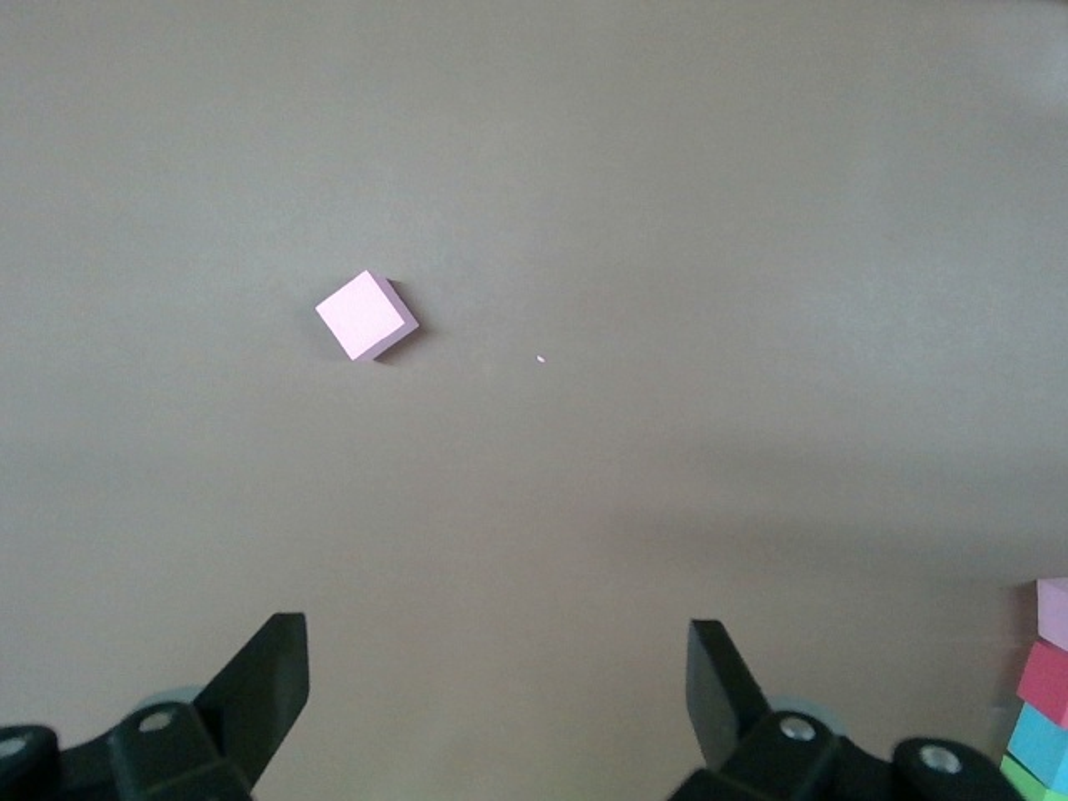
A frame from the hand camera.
Looking at this image, is the pale pink block located at (364,312) placed to the right or the left of the light blue block located at (1040,741)? left
Is the pale pink block located at (364,312) narrow enough for the fingers, given they open to 3 cm? (yes/no) no
Considering only the image's vertical axis, to reach the light blue block located at (1040,741), which way does the pale pink block located at (364,312) need to move? down
